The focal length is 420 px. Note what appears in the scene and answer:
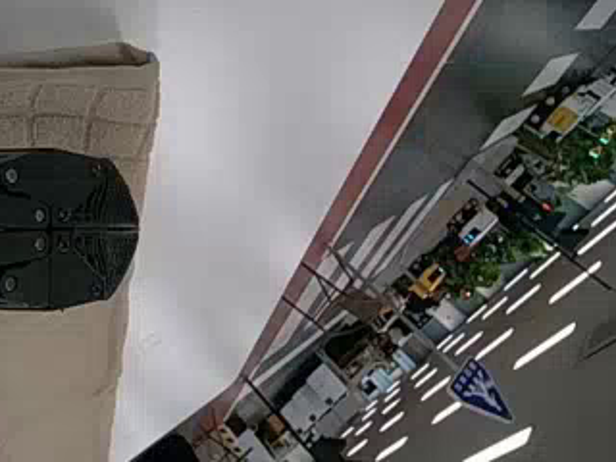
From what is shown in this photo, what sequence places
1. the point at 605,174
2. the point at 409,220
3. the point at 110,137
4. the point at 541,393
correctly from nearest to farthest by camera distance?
1. the point at 110,137
2. the point at 541,393
3. the point at 409,220
4. the point at 605,174

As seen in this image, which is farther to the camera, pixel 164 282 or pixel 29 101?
pixel 164 282

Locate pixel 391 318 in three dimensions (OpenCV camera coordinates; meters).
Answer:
(1.778, 1.885, 9.133)

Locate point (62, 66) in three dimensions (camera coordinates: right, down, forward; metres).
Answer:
(-0.123, -0.083, 0.199)

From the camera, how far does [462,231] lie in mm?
9136

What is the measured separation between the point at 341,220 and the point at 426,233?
522.0 centimetres

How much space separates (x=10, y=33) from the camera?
0.17 m

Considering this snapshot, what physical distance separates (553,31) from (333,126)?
5308 mm

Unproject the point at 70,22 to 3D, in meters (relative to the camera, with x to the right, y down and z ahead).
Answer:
(-0.114, -0.100, 0.189)

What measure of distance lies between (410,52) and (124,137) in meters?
0.37

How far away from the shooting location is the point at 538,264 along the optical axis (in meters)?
10.92

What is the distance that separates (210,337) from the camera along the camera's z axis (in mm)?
684

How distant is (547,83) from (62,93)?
7875mm

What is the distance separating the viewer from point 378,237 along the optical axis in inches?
215.76

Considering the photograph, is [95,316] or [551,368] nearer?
[95,316]

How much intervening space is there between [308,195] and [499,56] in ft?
13.19

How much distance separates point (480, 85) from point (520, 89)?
192.1 centimetres

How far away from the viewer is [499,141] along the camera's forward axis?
23.888ft

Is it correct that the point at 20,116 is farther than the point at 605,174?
No

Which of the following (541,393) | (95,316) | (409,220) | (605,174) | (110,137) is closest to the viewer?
(110,137)

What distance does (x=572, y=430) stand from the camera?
4036mm

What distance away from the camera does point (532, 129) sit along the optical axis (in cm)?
801.2

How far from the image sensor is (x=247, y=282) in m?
0.62
